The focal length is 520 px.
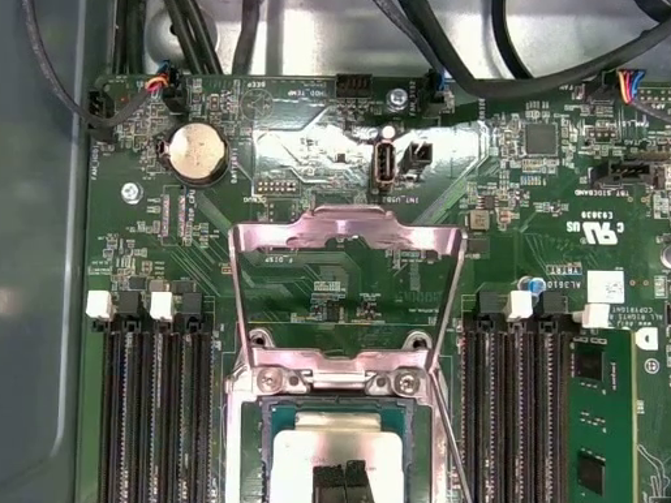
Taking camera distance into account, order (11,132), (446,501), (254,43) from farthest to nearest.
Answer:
(254,43), (446,501), (11,132)

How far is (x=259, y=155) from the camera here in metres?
0.19

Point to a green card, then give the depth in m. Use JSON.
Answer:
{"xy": [599, 454], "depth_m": 0.158}

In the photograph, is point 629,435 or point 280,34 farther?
point 280,34

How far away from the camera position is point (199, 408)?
173 millimetres

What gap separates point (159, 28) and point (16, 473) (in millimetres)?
168

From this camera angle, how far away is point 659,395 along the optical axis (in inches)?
7.15

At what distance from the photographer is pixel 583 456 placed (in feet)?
0.54

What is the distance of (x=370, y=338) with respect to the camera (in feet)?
0.59

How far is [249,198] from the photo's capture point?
0.603 feet

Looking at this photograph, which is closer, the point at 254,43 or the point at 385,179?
the point at 385,179

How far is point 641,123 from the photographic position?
193 millimetres

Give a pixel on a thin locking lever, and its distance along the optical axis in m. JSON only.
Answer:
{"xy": [456, 460], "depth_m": 0.174}

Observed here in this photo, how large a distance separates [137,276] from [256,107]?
2.91 inches

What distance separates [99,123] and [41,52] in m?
0.03

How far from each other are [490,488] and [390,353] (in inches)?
2.24

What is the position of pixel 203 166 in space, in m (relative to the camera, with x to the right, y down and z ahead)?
(-0.046, -0.029, 0.179)

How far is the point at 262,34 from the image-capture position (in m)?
0.21

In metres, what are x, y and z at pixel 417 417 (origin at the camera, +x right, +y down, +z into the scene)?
(0.028, 0.057, 0.175)

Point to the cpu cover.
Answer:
[348, 223]
